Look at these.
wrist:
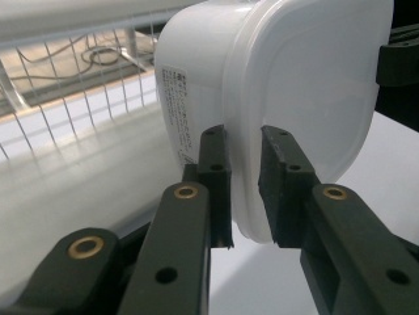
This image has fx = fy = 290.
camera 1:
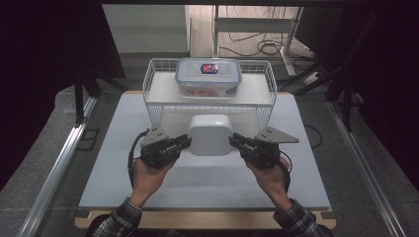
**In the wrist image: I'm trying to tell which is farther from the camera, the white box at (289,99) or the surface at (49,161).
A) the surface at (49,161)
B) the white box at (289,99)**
A)

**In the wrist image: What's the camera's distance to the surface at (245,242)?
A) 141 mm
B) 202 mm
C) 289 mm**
C)

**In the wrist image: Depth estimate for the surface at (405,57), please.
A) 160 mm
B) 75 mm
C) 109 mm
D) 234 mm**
A)

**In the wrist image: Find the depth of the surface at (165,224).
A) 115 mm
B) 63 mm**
B)

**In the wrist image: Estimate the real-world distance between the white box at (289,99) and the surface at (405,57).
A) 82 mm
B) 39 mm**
A)

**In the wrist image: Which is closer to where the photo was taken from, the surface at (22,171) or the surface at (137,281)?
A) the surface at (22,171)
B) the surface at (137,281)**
B)

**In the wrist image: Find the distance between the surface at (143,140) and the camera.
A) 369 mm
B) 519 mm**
A)

